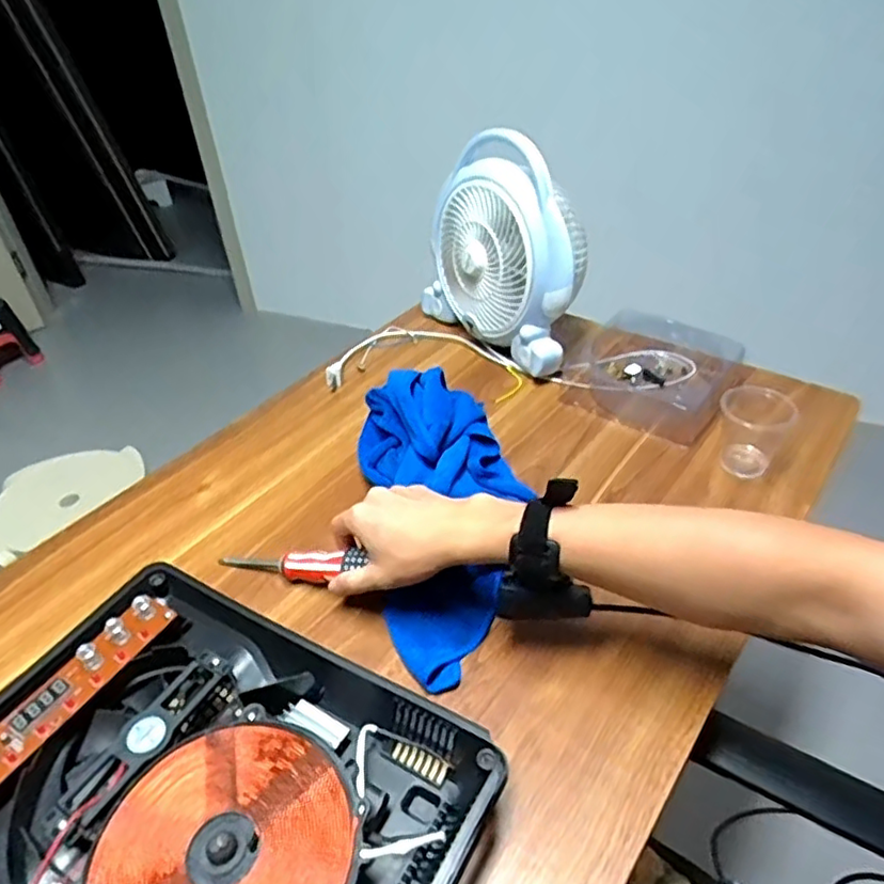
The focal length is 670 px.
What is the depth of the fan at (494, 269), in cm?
86.8
